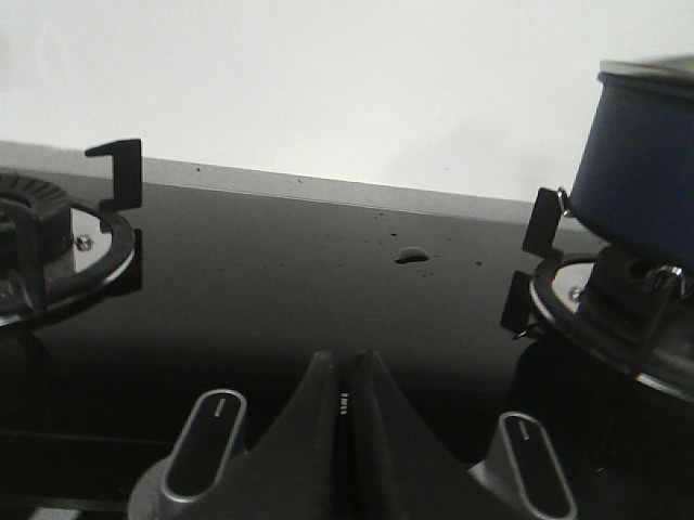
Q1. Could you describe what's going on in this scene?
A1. The view looks across a glossy black gas stove with a burner on each side and a plain white wall behind it. A dark blue pot sits on the right burner, and a small droplet or spill rests on the surface between the burners. Two knobs are at the front, with the dark gripper fingers reaching in between them.

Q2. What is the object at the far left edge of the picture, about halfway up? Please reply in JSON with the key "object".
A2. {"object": "gas stove burner"}

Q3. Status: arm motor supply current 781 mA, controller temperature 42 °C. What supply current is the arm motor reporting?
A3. 781 mA

Q4. distance from camera to the surface at (35,88)?
A4. 52.4 centimeters.

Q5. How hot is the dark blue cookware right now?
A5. Can't tell from the photo.

